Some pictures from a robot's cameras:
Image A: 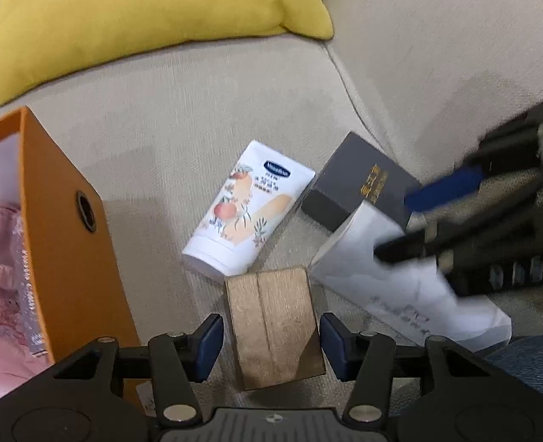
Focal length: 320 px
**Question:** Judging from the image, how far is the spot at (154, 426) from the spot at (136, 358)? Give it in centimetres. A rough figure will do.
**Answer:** About 3 centimetres

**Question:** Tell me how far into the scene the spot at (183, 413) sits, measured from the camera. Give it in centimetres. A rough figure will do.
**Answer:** About 6 centimetres

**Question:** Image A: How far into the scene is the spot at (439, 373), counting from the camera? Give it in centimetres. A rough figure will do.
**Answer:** About 7 centimetres

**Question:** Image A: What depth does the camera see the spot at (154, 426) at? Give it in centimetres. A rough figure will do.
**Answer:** About 5 centimetres

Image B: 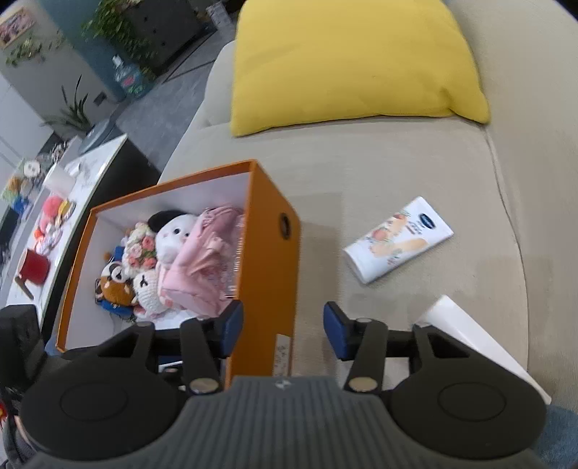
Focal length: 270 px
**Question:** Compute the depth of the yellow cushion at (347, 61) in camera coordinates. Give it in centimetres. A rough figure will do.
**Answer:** About 29 centimetres

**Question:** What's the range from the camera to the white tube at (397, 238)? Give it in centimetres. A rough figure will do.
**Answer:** About 21 centimetres

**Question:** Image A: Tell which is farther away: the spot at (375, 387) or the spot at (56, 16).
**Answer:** The spot at (56, 16)

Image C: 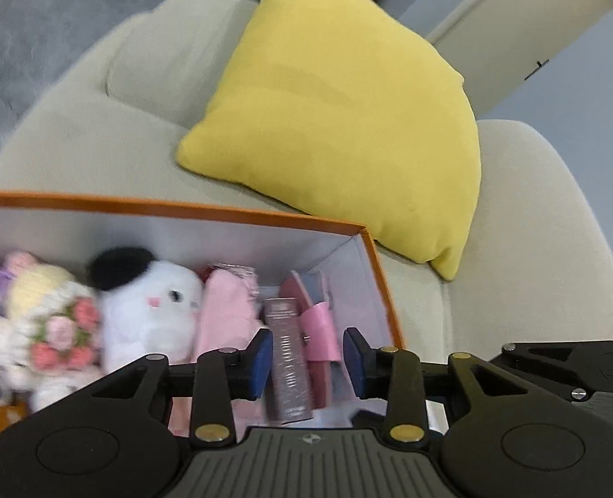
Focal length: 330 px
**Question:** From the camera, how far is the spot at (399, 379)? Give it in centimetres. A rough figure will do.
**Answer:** About 8 centimetres

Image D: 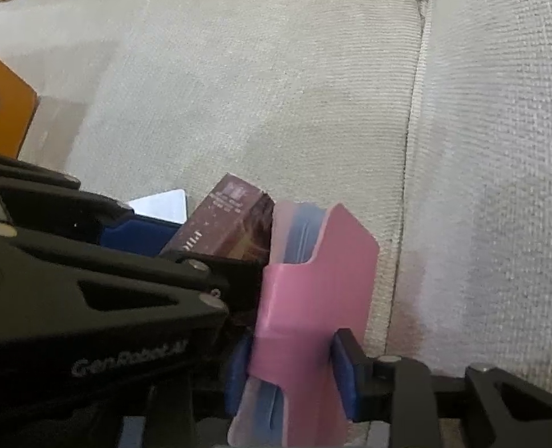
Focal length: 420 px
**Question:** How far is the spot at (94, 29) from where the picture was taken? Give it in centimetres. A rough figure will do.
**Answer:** About 25 centimetres

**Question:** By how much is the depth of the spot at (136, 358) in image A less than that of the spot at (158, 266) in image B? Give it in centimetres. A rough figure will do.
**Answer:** 18 centimetres

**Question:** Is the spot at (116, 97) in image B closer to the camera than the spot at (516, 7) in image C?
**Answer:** No

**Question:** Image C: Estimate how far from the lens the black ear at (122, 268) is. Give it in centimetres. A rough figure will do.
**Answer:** About 19 centimetres

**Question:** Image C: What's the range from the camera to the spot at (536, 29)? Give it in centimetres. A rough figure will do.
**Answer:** About 111 centimetres

